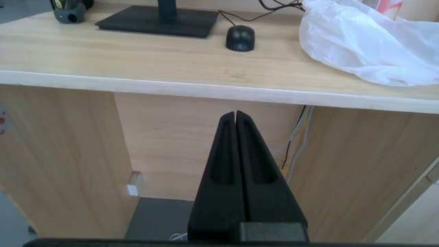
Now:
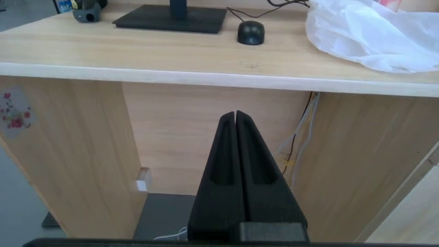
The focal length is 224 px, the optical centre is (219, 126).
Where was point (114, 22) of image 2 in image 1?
[97, 24]
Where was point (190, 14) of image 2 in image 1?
[179, 17]
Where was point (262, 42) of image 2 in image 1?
[252, 48]
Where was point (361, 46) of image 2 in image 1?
[357, 56]
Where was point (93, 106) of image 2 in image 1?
[80, 110]
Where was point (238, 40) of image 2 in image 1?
[226, 46]
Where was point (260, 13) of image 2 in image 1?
[254, 16]
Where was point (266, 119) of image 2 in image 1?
[261, 125]
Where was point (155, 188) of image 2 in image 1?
[147, 192]
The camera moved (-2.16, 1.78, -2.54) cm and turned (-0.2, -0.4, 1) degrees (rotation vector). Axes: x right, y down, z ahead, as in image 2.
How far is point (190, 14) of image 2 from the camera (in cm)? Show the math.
Same point in image 1: (179, 17)
Lens distortion: small
With the camera's turn undone = (179, 17) rotated by (0.2, 0.4, -1) degrees = (179, 17)
Shift in x = 179 - 190 = -11 px
Pixels from centre = 179 - 219 = -40 px
Depth = (focal length · move right - pixels from centre · move ahead) / shift = (224 · (-2.16) - (-40) · (-2.54)) / (-11) = (-483.84 - 101.6) / (-11) = -585.44 / (-11) = 53.2 cm
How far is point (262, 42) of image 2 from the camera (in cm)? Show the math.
Same point in image 1: (252, 48)
Lens distortion: small
With the camera's turn undone = (252, 48) rotated by (0.2, 0.4, -1) degrees = (252, 46)
Shift in x = 252 - 262 = -10 px
Pixels from centre = 252 - 219 = 33 px
Depth = (focal length · move right - pixels from centre · move ahead) / shift = (224 · (-2.16) - 33 · (-2.54)) / (-10) = (-483.84 - (-83.82)) / (-10) = -400.02 / (-10) = 40.0 cm
